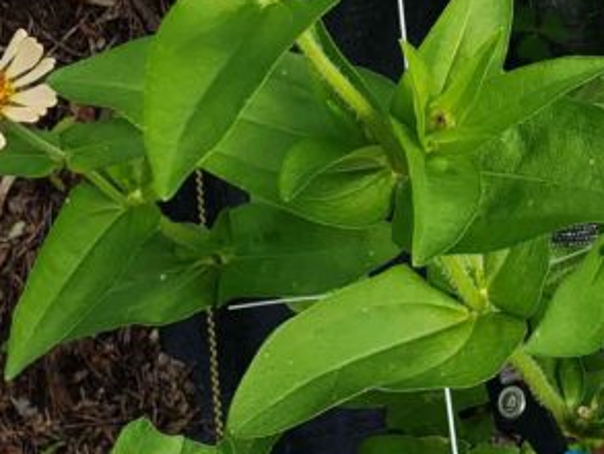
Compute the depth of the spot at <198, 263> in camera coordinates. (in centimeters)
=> 72.2 cm.
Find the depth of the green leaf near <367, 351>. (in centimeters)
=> 62.3 cm.
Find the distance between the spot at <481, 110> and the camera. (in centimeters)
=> 60.1 cm.
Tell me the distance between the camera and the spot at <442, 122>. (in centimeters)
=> 60.5 cm.
